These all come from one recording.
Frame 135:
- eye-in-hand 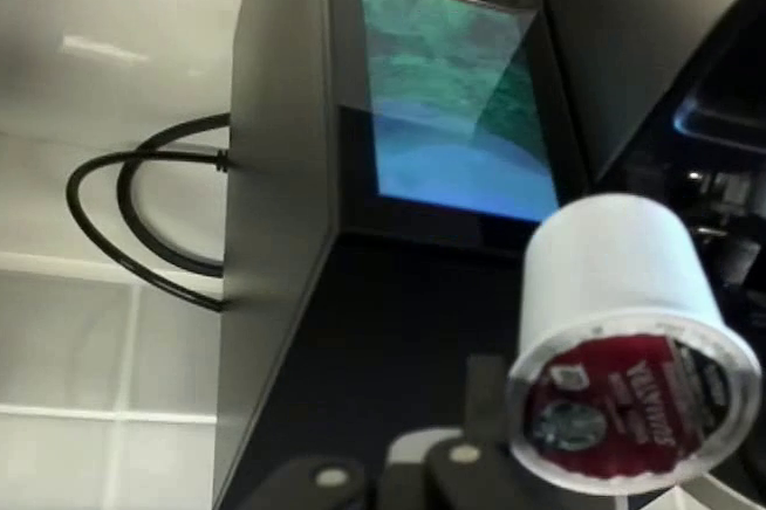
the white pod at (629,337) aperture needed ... 4.2 cm.
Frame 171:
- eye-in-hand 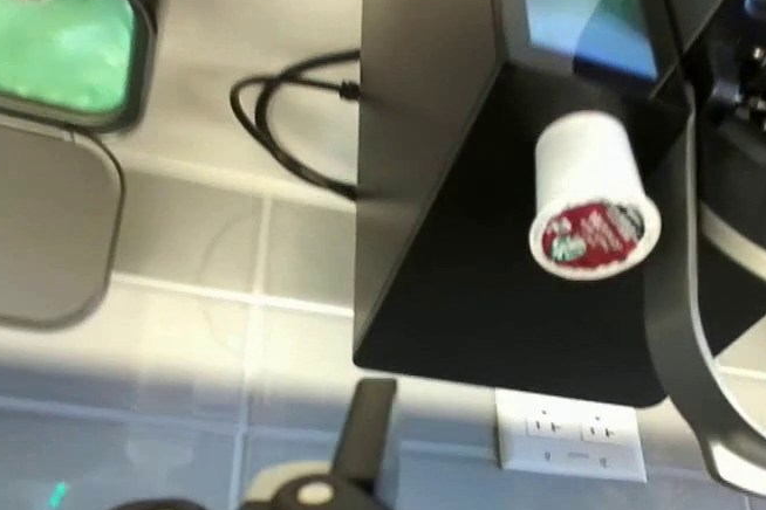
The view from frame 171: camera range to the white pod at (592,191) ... 29.2 cm.
